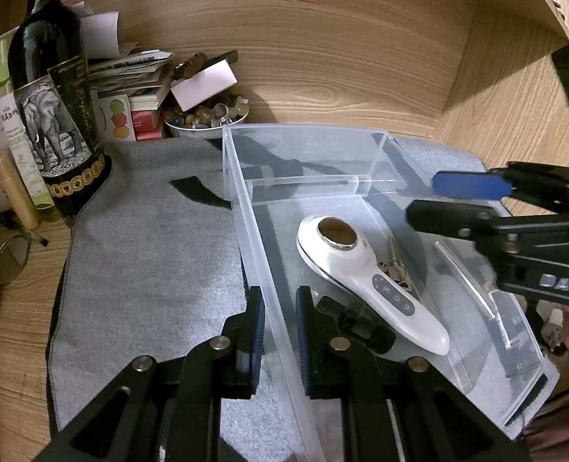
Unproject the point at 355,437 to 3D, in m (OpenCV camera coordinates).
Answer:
(0.017, 0.049, 0.044)

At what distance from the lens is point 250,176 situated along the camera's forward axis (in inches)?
8.87

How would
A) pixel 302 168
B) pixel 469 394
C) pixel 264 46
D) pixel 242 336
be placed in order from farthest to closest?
pixel 264 46, pixel 302 168, pixel 469 394, pixel 242 336

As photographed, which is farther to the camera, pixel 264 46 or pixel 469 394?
pixel 264 46

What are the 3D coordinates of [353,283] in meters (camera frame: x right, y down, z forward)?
(0.048, 0.036, 0.170)

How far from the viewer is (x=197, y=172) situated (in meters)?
0.254

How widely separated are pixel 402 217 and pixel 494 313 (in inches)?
5.59

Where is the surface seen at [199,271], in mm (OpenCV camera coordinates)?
(-66, 31, 187)

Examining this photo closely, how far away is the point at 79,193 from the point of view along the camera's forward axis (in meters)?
0.172

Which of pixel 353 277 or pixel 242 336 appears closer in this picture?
pixel 242 336

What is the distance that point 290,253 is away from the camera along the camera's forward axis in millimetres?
210

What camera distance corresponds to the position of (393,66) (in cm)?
34.3

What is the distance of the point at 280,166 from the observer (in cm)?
22.8

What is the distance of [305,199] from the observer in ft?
0.847

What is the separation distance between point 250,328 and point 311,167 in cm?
18.5

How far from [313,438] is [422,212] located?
0.417 feet

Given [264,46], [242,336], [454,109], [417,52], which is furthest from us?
[454,109]

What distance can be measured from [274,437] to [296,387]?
0.075 meters

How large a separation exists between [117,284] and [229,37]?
0.325m

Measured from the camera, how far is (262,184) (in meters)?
0.236

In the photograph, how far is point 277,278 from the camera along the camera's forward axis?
7.60 inches

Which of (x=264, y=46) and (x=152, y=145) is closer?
(x=152, y=145)

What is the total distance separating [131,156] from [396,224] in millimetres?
286
